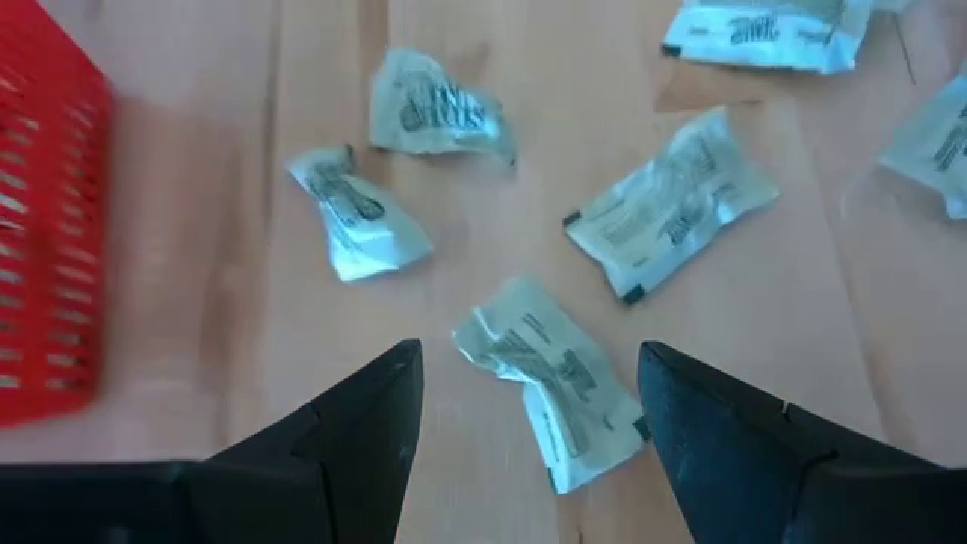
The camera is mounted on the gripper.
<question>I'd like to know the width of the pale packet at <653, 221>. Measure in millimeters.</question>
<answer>29 millimeters</answer>
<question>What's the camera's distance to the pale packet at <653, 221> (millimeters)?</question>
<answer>143 millimeters</answer>
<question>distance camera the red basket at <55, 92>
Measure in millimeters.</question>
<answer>157 millimeters</answer>
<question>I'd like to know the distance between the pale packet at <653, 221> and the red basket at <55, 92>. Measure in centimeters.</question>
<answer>19.4 centimeters</answer>
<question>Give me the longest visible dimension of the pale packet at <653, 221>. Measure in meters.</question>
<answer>0.055 meters</answer>
